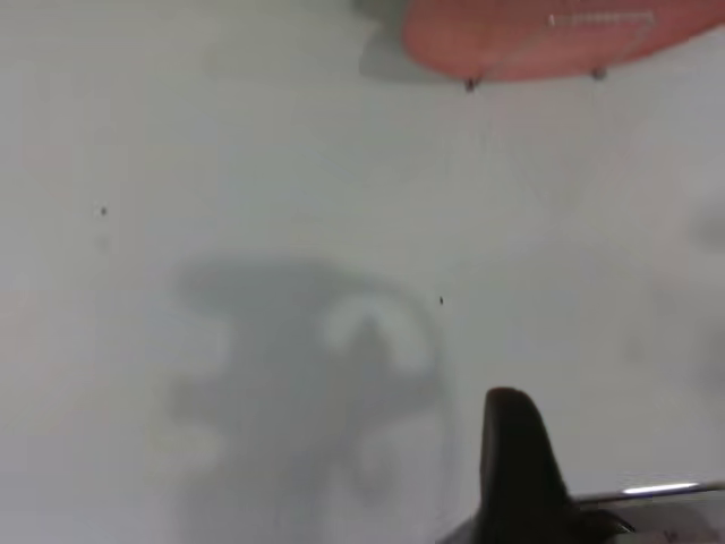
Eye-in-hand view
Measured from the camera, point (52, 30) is 15.6 inches away.
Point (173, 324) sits 14.4 inches from the camera.
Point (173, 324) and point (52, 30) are 7.3 inches apart.
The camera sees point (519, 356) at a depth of 14.3 inches.
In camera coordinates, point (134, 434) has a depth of 14.1 inches.
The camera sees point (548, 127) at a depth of 15.0 inches.
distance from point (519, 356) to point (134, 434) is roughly 8.0 inches
